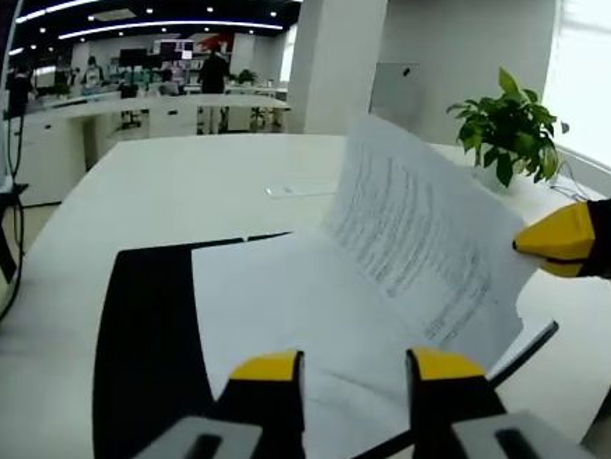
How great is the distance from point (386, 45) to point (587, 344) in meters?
4.296

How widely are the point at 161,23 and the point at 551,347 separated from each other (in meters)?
7.527

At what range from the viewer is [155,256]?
0.348m

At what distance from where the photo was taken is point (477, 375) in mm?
79

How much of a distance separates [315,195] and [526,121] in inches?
27.27

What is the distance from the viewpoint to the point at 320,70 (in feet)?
8.404

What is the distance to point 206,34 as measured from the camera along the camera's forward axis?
224.41 inches

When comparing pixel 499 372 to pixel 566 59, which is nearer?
pixel 499 372

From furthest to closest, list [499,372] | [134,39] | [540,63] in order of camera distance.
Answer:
[134,39], [540,63], [499,372]

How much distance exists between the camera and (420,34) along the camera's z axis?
2863mm

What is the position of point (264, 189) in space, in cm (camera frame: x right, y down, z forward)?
(-8.1, -7.8, 57.5)

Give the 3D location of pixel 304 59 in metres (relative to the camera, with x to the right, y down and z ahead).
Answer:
(-0.073, -1.717, 2.649)

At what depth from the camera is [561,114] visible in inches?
62.21

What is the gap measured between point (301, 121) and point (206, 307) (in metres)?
2.797

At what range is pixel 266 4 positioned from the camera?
5046 millimetres

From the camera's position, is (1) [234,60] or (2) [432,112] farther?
(1) [234,60]

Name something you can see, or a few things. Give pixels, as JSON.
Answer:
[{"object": "lifted page", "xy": [422, 224]}]

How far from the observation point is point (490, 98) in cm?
71.0
